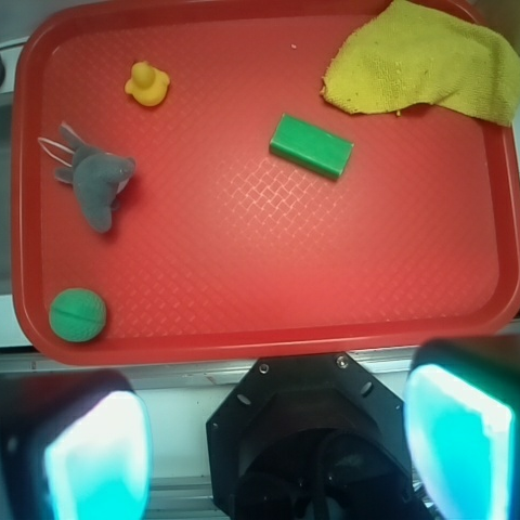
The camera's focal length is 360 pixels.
Prompt: How far from the camera would you say the red tray at (236, 254) is, in cm? Round it. Tell me briefly.
Response: About 28 centimeters.

Prompt: How far from the camera would you say the yellow duck at (147, 86) is, in cm? Round it. Tell me briefly.
Response: About 27 centimeters.

Prompt: I'm about to grab the yellow duck at (147, 86). How wide is it, in cm? Round it. Tell me briefly.
Response: Best guess: 3 centimeters.

Prompt: Estimate how far the yellow duck at (147, 86) lies from the red tray at (236, 254) in the physical scene. Measure in cm. Round it. Tell me briefly.
Response: Around 15 centimeters.

